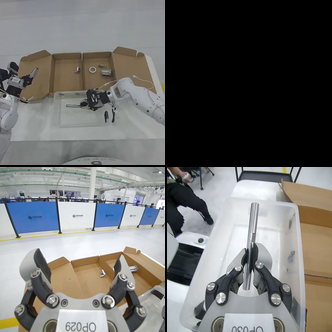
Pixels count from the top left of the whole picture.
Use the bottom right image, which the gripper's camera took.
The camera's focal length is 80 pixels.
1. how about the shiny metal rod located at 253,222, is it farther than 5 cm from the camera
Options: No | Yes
Yes
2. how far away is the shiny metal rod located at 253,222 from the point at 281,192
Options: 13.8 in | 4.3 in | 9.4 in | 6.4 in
13.8 in
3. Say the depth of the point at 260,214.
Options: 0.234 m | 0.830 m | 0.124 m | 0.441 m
0.234 m
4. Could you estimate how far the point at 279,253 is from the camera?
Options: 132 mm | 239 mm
239 mm
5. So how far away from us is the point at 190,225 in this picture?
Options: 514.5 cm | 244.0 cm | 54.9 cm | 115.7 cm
115.7 cm
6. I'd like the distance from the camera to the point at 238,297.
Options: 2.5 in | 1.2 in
2.5 in
